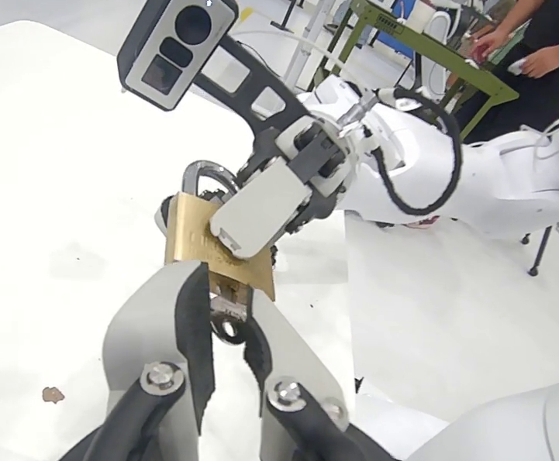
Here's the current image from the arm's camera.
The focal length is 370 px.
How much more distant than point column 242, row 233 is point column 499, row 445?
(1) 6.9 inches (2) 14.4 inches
1
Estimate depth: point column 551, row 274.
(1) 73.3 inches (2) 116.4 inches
2
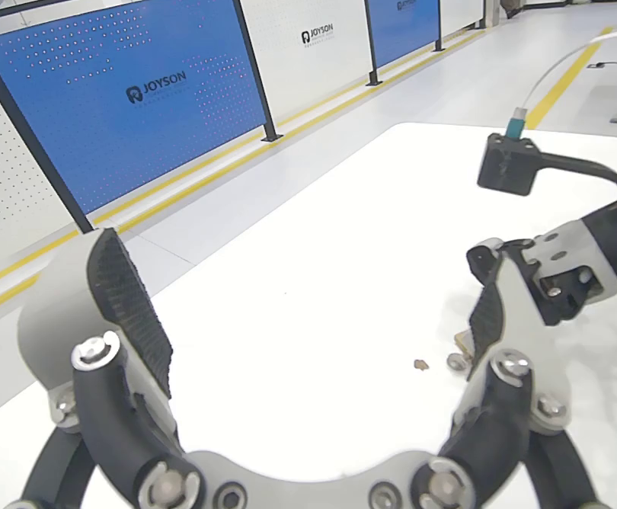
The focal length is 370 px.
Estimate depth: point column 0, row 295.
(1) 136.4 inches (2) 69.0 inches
2
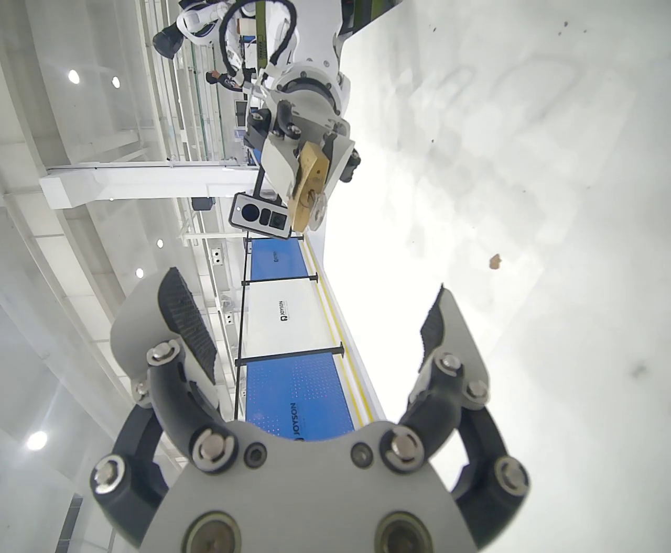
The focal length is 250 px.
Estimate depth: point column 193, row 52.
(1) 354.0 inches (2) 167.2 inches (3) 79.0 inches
2
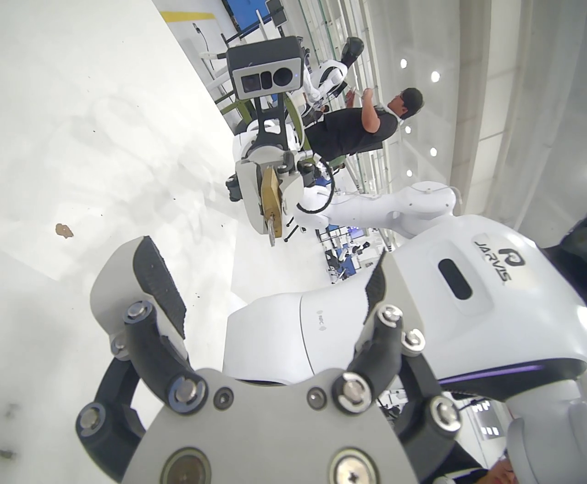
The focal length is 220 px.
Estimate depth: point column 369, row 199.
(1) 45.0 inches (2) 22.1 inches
2
